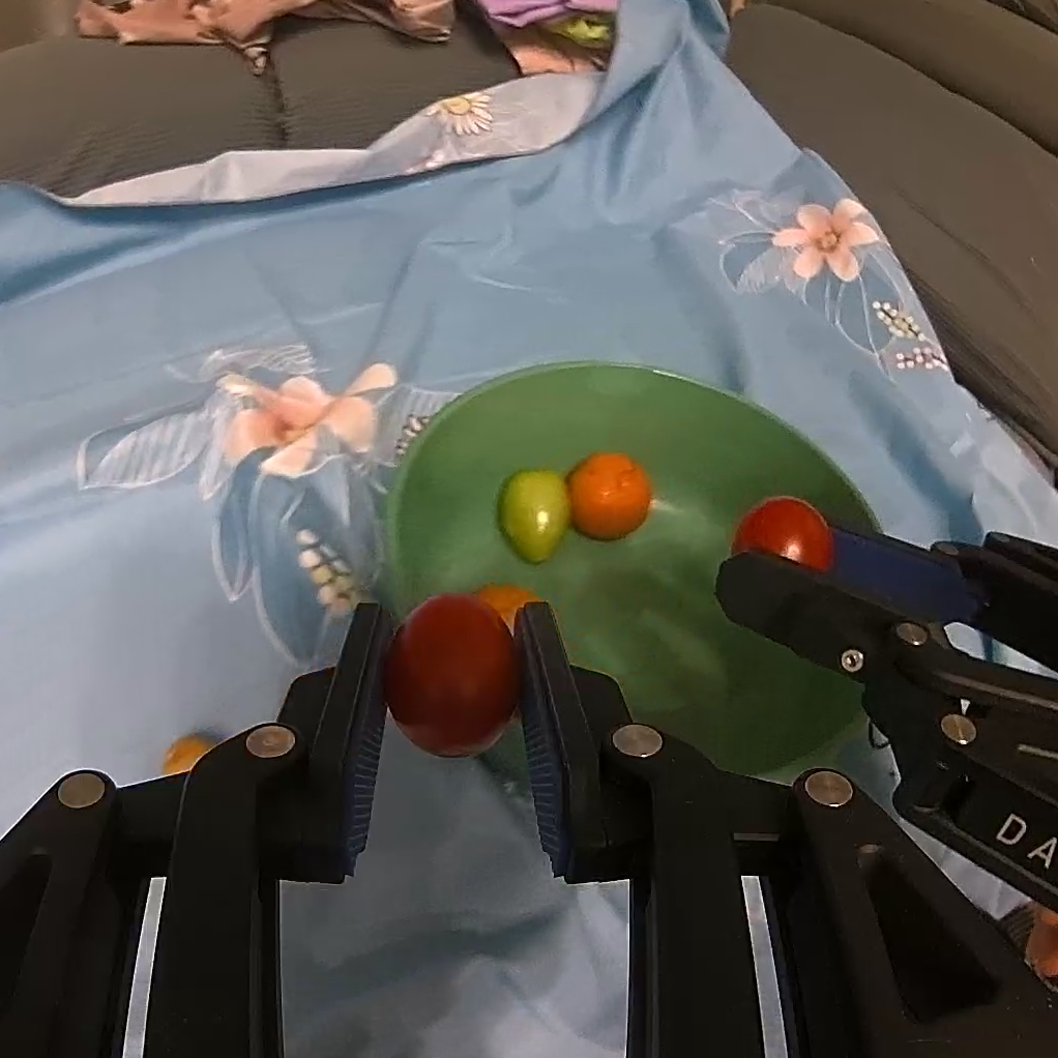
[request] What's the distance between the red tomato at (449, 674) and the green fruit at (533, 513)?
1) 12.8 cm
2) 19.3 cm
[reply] 2
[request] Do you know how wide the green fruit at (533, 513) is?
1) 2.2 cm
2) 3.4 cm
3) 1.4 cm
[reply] 2
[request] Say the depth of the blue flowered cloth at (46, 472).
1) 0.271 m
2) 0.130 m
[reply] 1
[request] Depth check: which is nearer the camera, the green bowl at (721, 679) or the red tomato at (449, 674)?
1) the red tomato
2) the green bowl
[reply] 1
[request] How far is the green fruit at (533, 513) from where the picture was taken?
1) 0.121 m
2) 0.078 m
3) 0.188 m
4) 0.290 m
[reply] 4
